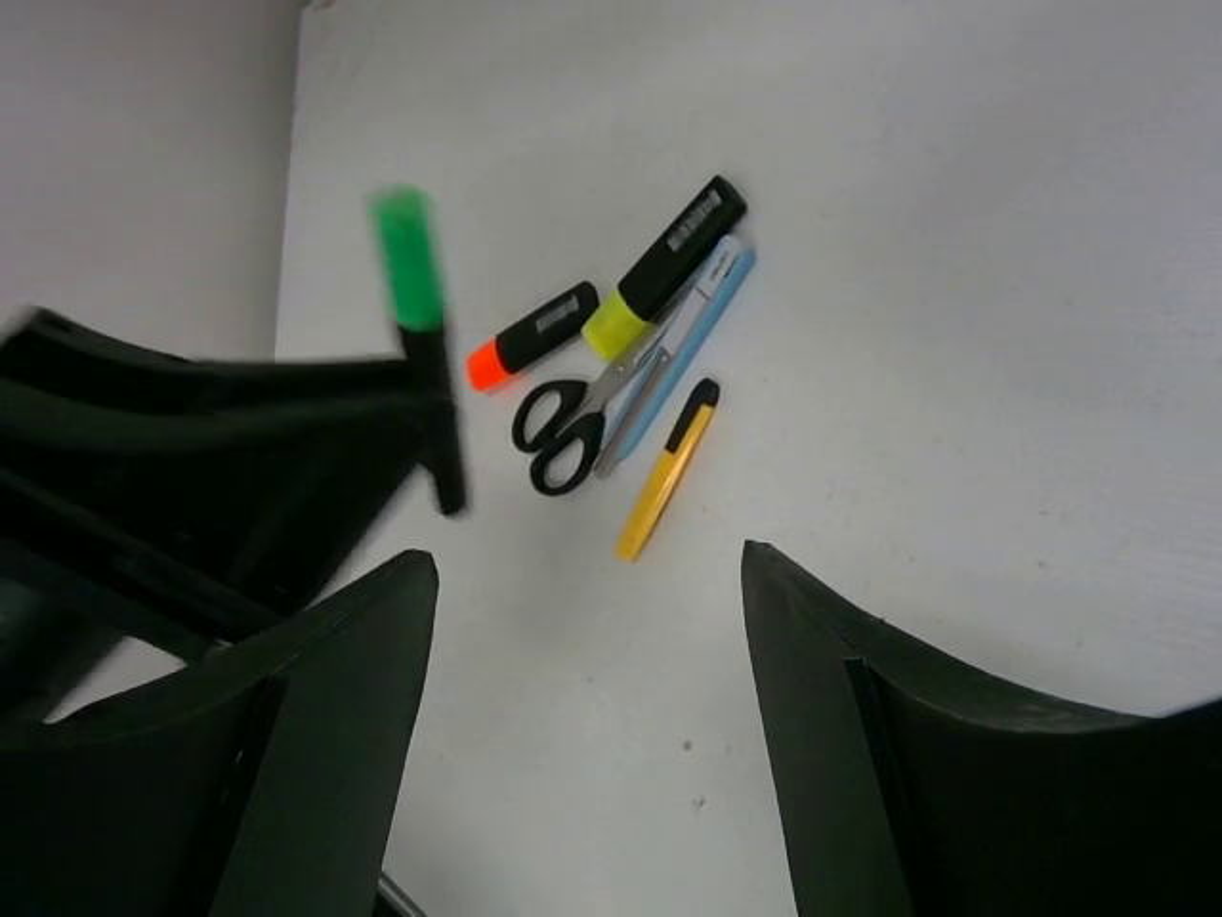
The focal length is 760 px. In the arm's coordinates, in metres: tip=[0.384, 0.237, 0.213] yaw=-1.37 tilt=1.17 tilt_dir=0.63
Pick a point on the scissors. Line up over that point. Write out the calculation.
Scissors: pixel (569, 425)
Where the gripper would land: (948, 553)
Gap right in the picture ≈ -0.195 m
Gap up in the picture ≈ 0.072 m
Picture right, in the arm's axes = (cos(yaw), sin(yaw)) = (cos(-1.37), sin(-1.37)) = (0.199, -0.980)
Picture up, in the arm's axes = (-sin(yaw), cos(yaw)) = (0.980, 0.199)
Move = gap right * picture right + gap up * picture up = -0.195 * (0.199, -0.980) + 0.072 * (0.980, 0.199) = (0.032, 0.205) m
Target = tip + move = (0.384, 0.237) + (0.032, 0.205) = (0.416, 0.442) m
Distance to move = sqrt(0.032^2 + 0.205^2) = 0.207 m
Lined up to begin with (within 0.02 m)? 0.207 >= 0.02, so no
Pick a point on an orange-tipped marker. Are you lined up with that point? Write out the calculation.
Orange-tipped marker: pixel (526, 341)
Where the gripper would land: (948, 553)
Gap right in the picture ≈ -0.217 m
Gap up in the picture ≈ 0.122 m
Picture right, in the arm's axes = (cos(yaw), sin(yaw)) = (cos(-1.37), sin(-1.37)) = (0.199, -0.980)
Picture up, in the arm's axes = (-sin(yaw), cos(yaw)) = (0.980, 0.199)
Move = gap right * picture right + gap up * picture up = -0.217 * (0.199, -0.980) + 0.122 * (0.980, 0.199) = (0.076, 0.237) m
Target = tip + move = (0.384, 0.237) + (0.076, 0.237) = (0.460, 0.474) m
Distance to move = sqrt(0.076^2 + 0.237^2) = 0.249 m
Lined up (within 0.02 m)? 0.249 >= 0.02, so no
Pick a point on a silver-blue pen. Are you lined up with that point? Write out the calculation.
Silver-blue pen: pixel (701, 321)
Where the gripper would land: (948, 553)
Gap right in the picture ≈ -0.099 m
Gap up in the picture ≈ 0.108 m
Picture right, in the arm's axes = (cos(yaw), sin(yaw)) = (cos(-1.37), sin(-1.37)) = (0.199, -0.980)
Picture up, in the arm's axes = (-sin(yaw), cos(yaw)) = (0.980, 0.199)
Move = gap right * picture right + gap up * picture up = -0.099 * (0.199, -0.980) + 0.108 * (0.980, 0.199) = (0.086, 0.119) m
Target = tip + move = (0.384, 0.237) + (0.086, 0.119) = (0.470, 0.356) m
Distance to move = sqrt(0.086^2 + 0.119^2) = 0.147 m
Lined up (within 0.02 m)? 0.147 >= 0.02, so no
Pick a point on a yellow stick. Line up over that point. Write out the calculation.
Yellow stick: pixel (665, 478)
Where the gripper would land: (948, 553)
Gap right in the picture ≈ -0.129 m
Gap up in the picture ≈ 0.038 m
Picture right, in the arm's axes = (cos(yaw), sin(yaw)) = (cos(-1.37), sin(-1.37)) = (0.199, -0.980)
Picture up, in the arm's axes = (-sin(yaw), cos(yaw)) = (0.980, 0.199)
Move = gap right * picture right + gap up * picture up = -0.129 * (0.199, -0.980) + 0.038 * (0.980, 0.199) = (0.012, 0.134) m
Target = tip + move = (0.384, 0.237) + (0.012, 0.134) = (0.396, 0.371) m
Distance to move = sqrt(0.012^2 + 0.134^2) = 0.135 m
Lined up to begin with (within 0.02 m)? 0.135 >= 0.02, so no
